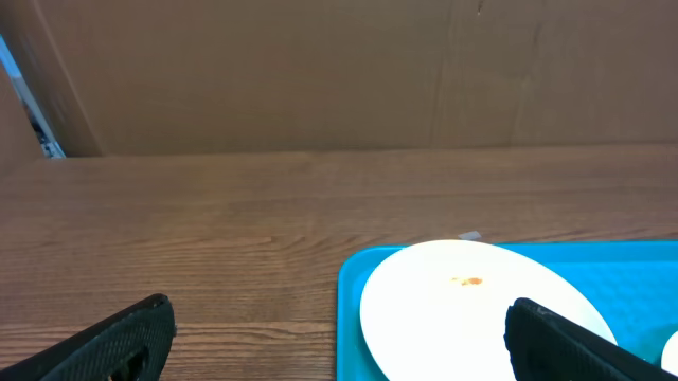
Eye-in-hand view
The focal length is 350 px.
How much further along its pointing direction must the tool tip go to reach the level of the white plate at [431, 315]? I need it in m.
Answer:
roughly 0.148 m
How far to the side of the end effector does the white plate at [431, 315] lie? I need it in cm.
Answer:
7.9 cm right
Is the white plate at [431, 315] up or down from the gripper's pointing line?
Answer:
down
